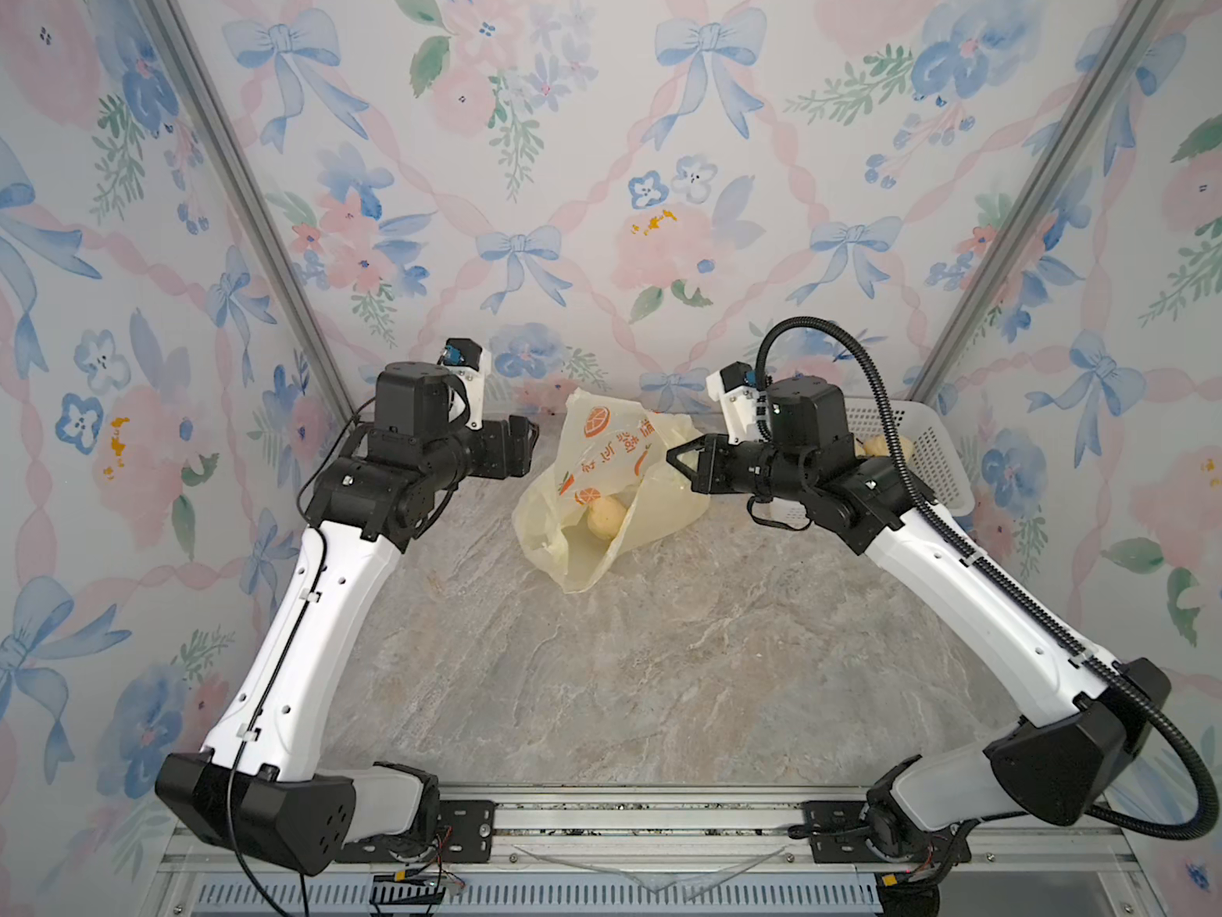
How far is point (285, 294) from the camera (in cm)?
100.2
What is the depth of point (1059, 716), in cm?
42.1
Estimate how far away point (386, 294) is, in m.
1.052
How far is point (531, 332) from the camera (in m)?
1.115
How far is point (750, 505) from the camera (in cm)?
64.8
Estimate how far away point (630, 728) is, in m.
0.846
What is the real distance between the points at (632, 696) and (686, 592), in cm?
20.2
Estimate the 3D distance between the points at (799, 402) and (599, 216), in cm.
57.0
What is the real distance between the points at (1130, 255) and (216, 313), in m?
1.291
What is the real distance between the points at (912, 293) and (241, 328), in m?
1.133
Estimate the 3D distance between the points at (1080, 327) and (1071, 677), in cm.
64.9
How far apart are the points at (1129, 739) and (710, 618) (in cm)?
55.0
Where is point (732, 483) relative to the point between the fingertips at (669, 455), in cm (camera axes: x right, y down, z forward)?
5.9, 3.4, -8.8
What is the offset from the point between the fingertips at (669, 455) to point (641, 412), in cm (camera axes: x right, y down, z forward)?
-2.8, -6.4, 8.7
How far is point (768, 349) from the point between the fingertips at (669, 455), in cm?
18.7
